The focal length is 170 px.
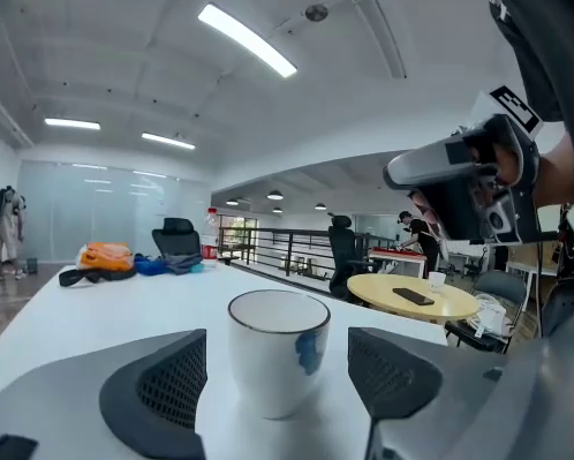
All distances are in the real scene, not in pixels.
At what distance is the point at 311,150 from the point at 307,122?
62.9 centimetres

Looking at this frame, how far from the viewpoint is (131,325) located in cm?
19.8

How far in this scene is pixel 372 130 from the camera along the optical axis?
2364 millimetres

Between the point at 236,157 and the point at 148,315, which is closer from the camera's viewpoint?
the point at 148,315

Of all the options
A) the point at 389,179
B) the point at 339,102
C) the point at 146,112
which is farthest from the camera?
the point at 146,112

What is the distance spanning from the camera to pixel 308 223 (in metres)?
5.80

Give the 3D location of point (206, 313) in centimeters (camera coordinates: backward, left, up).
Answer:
(-29.2, 15.4, -15.8)

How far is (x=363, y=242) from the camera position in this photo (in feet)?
8.11

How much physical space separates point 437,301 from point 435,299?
0.081 ft

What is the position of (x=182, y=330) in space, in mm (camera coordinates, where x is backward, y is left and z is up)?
(-222, 165, -156)

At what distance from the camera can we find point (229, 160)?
4.88 metres

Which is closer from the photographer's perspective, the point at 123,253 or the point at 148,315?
the point at 148,315

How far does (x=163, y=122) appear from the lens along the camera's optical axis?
3681 millimetres

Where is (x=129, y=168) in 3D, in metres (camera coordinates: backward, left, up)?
(-3.495, 4.057, 1.685)

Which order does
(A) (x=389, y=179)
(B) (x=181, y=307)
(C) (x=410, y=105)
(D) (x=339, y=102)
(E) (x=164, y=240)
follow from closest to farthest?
(A) (x=389, y=179) < (B) (x=181, y=307) < (E) (x=164, y=240) < (C) (x=410, y=105) < (D) (x=339, y=102)

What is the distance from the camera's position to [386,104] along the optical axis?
2197 mm

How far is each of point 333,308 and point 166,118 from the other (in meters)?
5.47

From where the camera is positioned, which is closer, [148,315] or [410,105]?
[148,315]

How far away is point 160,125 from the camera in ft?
12.26

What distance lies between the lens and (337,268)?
1.64 meters

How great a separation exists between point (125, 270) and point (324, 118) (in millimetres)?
3525

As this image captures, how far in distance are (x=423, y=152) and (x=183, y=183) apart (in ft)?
18.99

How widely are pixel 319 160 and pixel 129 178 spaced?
4.65m
